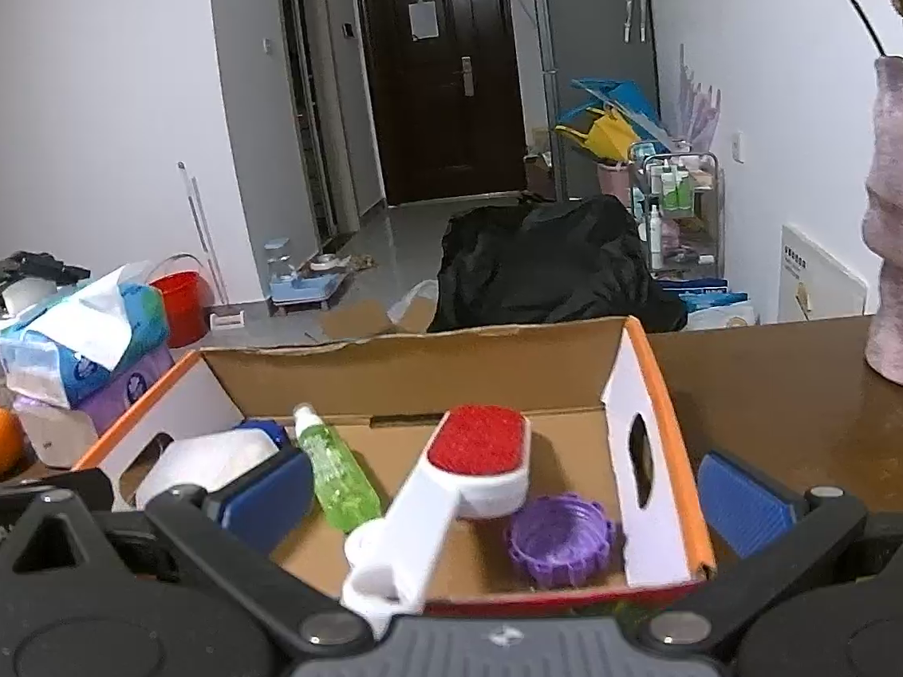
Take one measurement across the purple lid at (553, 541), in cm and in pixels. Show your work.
Physical span ≈ 5.2 cm
Opposite edges: (507, 541), (616, 541)
Span in the image = 616 − 507 = 109 px
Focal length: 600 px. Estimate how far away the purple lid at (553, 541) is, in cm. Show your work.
Distance from the camera = focal length × physical span / span in the image = 600 × 5.2 / 109 = 28.6 cm
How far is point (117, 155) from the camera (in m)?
2.369
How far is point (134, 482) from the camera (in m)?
0.302
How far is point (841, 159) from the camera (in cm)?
98.0
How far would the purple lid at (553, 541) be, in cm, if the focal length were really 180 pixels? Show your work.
Distance from the camera = focal length × physical span / span in the image = 180 × 5.2 / 109 = 8.6 cm
